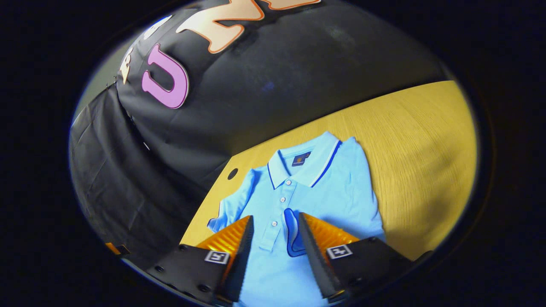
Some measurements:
What's the camera's distance to the surface at 270,101 (mm)? Answer in a sentence.
Answer: That's 339 mm.
Between the shirt near 328,187 and the surface at 270,101, how far is it (mm)? Tell me briefly.
Answer: 285 mm or so.
Would you say the surface at 259,175 or the shirt near 328,187 is farther from the camera? Answer in a sentence.
Answer: I think the surface at 259,175.
For this image, determine the depth of the surface at 166,162. (Unit: mm) Answer in a sentence.
Answer: The camera is 534 mm from the surface at 166,162.
Depth reading at the surface at 195,243 (mm)? Tell me briefly.
Answer: Somewhere near 266 mm.
Using depth, how far is the surface at 166,162 from the surface at 281,255 (mm)? Tell me briefly.
Answer: Roughly 689 mm.
